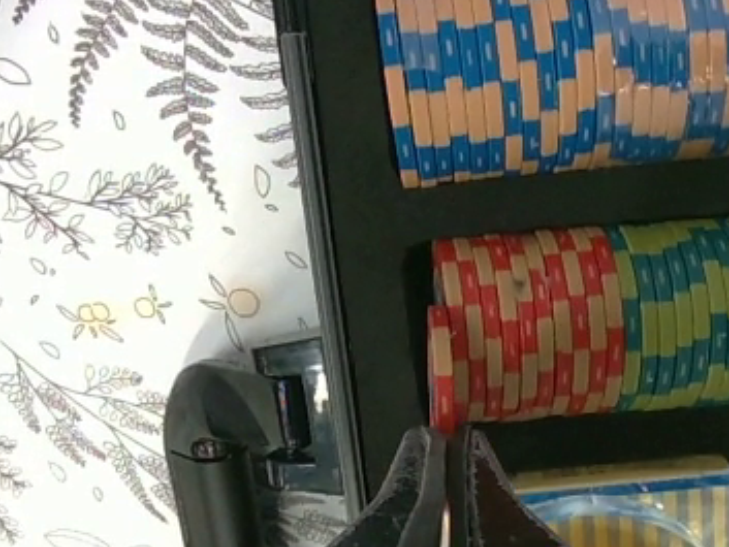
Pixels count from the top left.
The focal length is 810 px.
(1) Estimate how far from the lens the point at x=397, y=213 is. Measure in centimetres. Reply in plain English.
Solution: The point at x=397, y=213 lies at roughly 16.7 cm from the camera.
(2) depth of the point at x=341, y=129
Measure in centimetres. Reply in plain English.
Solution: From where the picture was taken, the point at x=341, y=129 is about 16.6 cm away.
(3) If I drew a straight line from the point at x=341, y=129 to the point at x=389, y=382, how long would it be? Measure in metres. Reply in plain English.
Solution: From the point at x=341, y=129 to the point at x=389, y=382 it is 0.053 m.
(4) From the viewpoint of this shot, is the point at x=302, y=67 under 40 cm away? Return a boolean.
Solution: True
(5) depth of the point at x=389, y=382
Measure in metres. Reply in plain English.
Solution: The range from the camera to the point at x=389, y=382 is 0.172 m.
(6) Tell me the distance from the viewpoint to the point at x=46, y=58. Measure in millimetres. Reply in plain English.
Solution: The point at x=46, y=58 has a depth from the camera of 224 mm.
